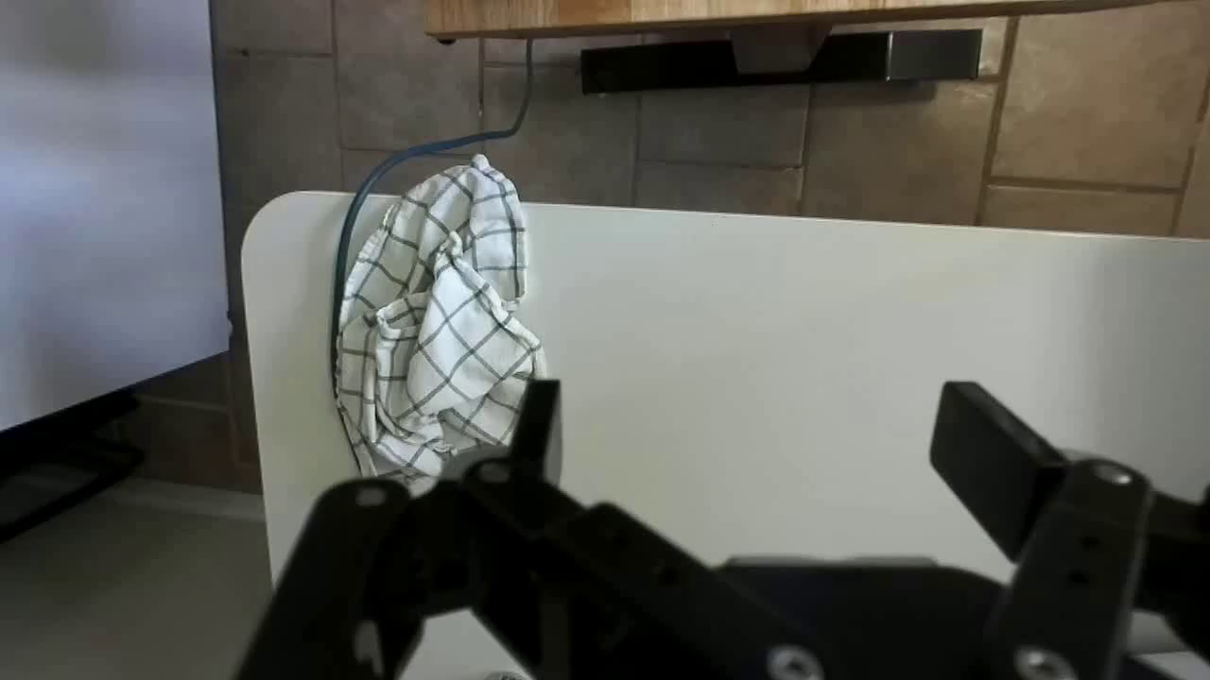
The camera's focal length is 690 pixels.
For the checked cloth, the width is 17 cm.
The length of the checked cloth is about 27 cm.
